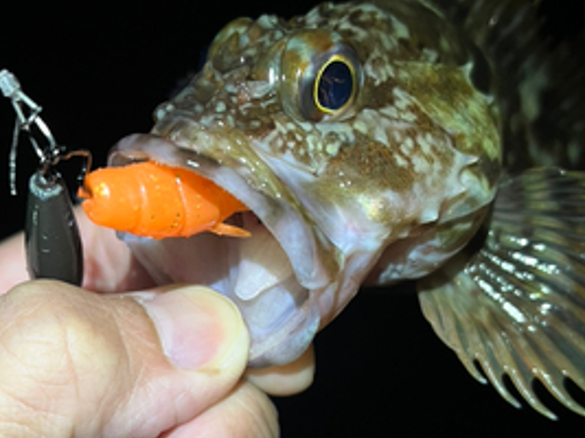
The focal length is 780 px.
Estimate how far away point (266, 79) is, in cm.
17.5
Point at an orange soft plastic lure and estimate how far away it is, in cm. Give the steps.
Position in the image: (158, 202)
Opposite edges: (79, 191), (246, 209)
Size in the image = √((246 - 79)² + (209 - 191)²) = 168 px
True size ≈ 3.2 cm
Distance = focal length × true size / size in the image = 780 × 3.2 / 168 = 14.9 cm
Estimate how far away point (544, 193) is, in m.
0.212
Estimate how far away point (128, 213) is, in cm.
14.6
